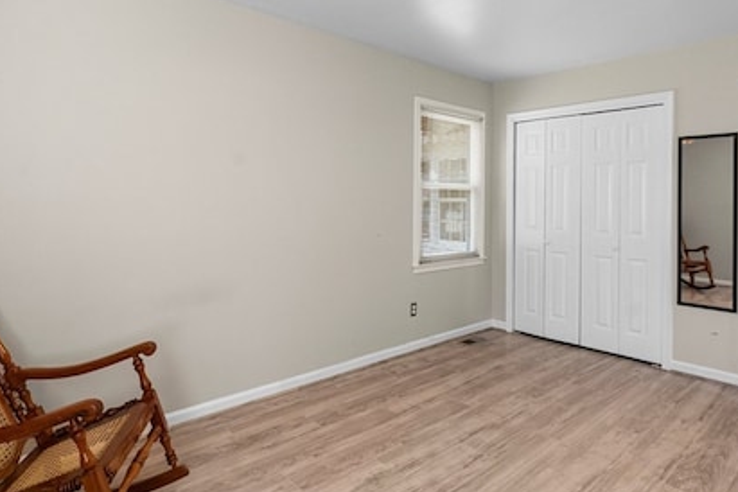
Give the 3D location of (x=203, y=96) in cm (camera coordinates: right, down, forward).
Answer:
(-102, -92, 267)

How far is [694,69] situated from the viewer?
3.63m

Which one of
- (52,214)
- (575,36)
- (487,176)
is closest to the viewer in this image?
(52,214)

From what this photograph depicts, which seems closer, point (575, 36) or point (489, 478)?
point (489, 478)

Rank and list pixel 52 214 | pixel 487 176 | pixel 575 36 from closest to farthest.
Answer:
pixel 52 214, pixel 575 36, pixel 487 176

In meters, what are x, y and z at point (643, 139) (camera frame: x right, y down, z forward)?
(2.23, -0.89, 3.91)

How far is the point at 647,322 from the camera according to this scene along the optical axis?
4.03 m

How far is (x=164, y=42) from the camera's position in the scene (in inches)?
97.4

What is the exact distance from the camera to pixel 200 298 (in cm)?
277

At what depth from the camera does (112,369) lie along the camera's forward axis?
2.43 meters

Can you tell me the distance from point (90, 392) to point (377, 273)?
2181 mm

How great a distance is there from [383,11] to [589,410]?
9.47 feet

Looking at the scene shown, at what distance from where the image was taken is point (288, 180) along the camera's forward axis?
124 inches

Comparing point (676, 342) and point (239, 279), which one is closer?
point (239, 279)

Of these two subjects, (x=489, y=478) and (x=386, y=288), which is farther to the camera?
(x=386, y=288)

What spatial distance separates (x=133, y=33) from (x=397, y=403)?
2.76 metres

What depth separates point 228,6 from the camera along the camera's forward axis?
2726mm

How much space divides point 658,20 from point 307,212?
2.70 m

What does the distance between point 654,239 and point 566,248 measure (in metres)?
0.71

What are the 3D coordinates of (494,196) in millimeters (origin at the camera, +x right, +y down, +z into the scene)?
(1272, -531, 4849)

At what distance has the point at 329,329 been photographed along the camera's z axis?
11.5 feet

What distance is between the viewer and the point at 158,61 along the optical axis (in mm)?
2466

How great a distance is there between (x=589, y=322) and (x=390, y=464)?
2.68 meters
